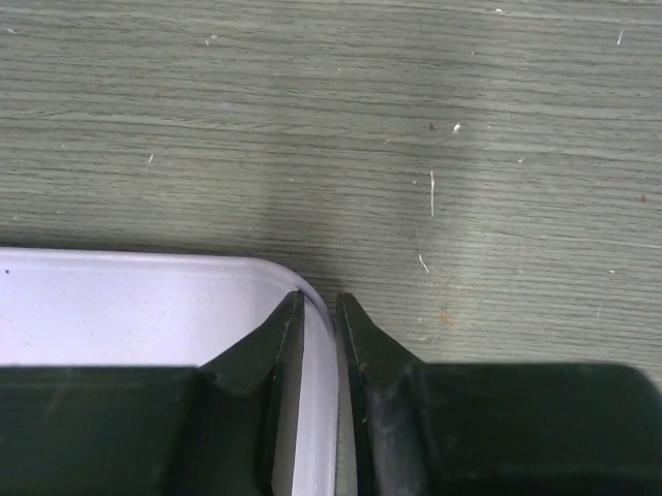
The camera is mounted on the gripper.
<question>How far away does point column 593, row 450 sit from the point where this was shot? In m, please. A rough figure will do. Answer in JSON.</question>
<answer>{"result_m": 0.03}</answer>
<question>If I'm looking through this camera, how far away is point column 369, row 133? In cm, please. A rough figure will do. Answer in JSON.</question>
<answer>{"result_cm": 15}</answer>
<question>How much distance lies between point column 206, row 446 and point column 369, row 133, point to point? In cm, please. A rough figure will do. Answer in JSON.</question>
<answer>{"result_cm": 13}</answer>
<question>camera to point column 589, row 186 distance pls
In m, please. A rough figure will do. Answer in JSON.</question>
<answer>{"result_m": 0.15}</answer>
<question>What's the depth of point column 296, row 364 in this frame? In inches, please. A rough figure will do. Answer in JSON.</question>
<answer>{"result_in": 4}</answer>
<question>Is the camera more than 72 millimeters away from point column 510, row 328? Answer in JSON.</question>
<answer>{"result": true}</answer>
